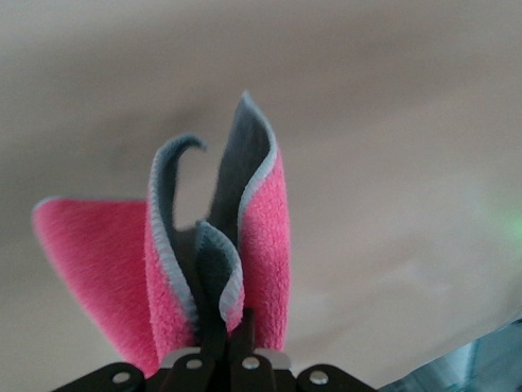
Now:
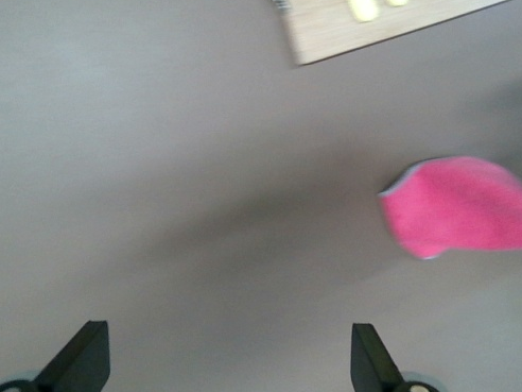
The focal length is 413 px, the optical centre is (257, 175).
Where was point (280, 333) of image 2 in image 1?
hidden
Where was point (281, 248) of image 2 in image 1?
[298, 106]
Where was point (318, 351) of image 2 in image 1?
[315, 211]
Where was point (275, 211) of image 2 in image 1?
[298, 66]
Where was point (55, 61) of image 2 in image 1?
out of view
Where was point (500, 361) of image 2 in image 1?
[462, 230]
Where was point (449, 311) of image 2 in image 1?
[433, 184]
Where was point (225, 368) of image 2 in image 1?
hidden
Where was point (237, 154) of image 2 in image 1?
out of view
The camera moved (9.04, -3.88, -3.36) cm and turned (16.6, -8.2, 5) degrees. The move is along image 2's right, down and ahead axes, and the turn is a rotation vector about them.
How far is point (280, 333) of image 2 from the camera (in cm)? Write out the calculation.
In image 1: hidden, so can't triangulate
Depth ≈ 55.0 cm
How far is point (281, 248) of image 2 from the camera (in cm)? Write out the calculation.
In image 1: (298, 106)
Lens distortion: small
Without the rotation = (298, 106) rotated by (-16.6, 8.2, -5) degrees = (358, 220)
Disparity in x = 358 - 281 = 77 px
Pixels from centre = 358 - 257 = 101 px
Depth = (focal length * move right - pixels from centre * move ahead) / disparity = (413 * 9.04 - 101 * (-3.36)) / 77 = (3733.52 - (-339.36)) / 77 = 4072.88 / 77 = 52.9 cm
